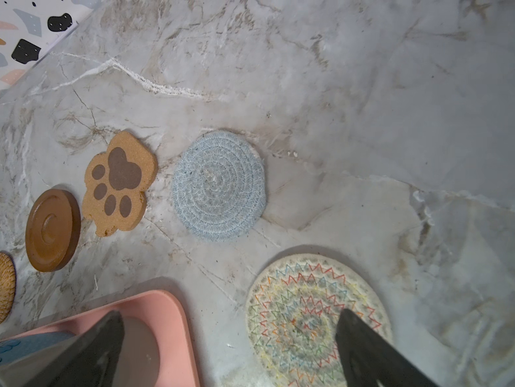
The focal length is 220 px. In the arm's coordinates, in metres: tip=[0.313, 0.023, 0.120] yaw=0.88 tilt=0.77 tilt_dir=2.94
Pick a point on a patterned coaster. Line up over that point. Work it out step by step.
Patterned coaster: at (294, 300)
Going straight down, the gripper lands at: (280, 284)
Error right in the image ≈ 0.010 m
Error up in the image ≈ -0.011 m
Image right, in the arm's axes = (cos(yaw), sin(yaw)) = (cos(0.88), sin(0.88)) = (0.637, 0.771)
Image up, in the arm's axes = (-sin(yaw), cos(yaw)) = (-0.771, 0.637)
Move = error right · image right + error up · image up = 0.010 · (0.637, 0.771) + (-0.011) · (-0.771, 0.637) = (0.015, 0.001) m
Target = tip + move = (0.313, 0.023) + (0.015, 0.001) = (0.328, 0.024) m
Distance to move = √(0.015² + 0.001²) = 0.015 m
Lined up to begin with (within 0.02 m)? 0.015 < 0.02, so yes
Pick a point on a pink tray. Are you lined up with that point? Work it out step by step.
Pink tray: at (158, 304)
Going straight down, the gripper lands at: (280, 284)
Error right in the image ≈ -0.126 m
Error up in the image ≈ -0.028 m
Image right, in the arm's axes = (cos(yaw), sin(yaw)) = (cos(0.88), sin(0.88)) = (0.637, 0.771)
Image up, in the arm's axes = (-sin(yaw), cos(yaw)) = (-0.771, 0.637)
Move = error right · image right + error up · image up = -0.126 · (0.637, 0.771) + (-0.028) · (-0.771, 0.637) = (-0.059, -0.115) m
Target = tip + move = (0.313, 0.023) + (-0.059, -0.115) = (0.254, -0.092) m
Distance to move = √((-0.059)² + (-0.115)²) = 0.129 m
Lined up (within 0.02 m)? 0.129 ≥ 0.02, so no
